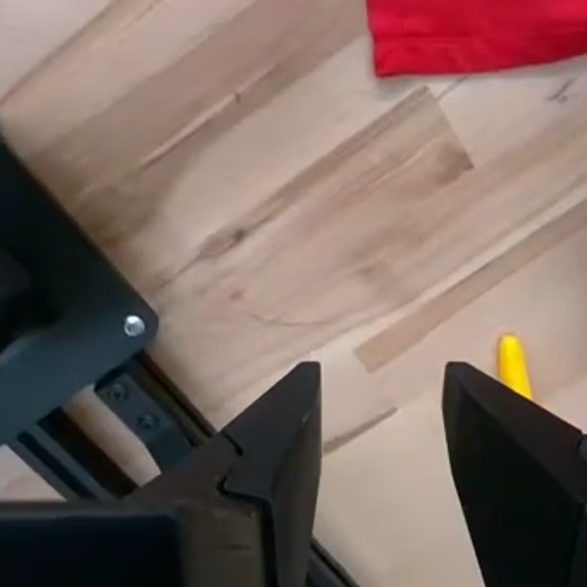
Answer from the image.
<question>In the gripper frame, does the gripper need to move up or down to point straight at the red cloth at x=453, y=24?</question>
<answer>Up</answer>
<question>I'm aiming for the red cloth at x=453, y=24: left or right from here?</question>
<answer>Right</answer>
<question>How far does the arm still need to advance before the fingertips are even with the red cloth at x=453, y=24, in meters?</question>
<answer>Approximately 0.16 meters</answer>
